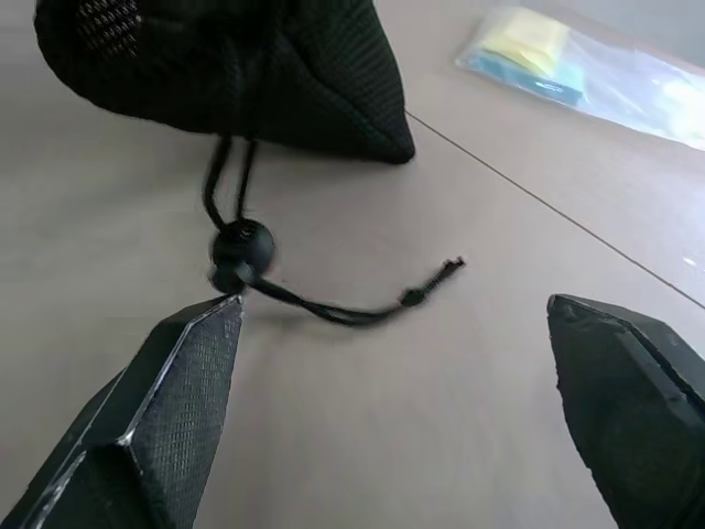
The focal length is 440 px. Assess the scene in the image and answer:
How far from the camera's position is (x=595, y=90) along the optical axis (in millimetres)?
325

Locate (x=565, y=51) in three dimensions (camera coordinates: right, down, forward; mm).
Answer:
(177, -174, 350)

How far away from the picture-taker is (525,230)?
0.216m

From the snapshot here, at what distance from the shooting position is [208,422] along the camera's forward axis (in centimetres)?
8.0

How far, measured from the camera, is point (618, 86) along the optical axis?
0.336 metres

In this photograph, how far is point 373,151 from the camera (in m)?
0.218

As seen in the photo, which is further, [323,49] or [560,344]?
[323,49]

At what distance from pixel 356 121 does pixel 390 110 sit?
0.074 feet

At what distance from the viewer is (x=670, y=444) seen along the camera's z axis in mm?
60

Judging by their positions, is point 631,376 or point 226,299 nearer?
point 631,376

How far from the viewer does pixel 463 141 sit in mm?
259

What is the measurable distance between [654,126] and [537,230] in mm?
175

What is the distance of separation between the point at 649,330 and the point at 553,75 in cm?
31.5

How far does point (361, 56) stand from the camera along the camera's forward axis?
17.7cm

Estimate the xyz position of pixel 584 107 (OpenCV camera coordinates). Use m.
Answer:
(0.170, -0.113, 0.310)

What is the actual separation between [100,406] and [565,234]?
0.217 meters

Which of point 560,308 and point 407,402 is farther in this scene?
point 407,402
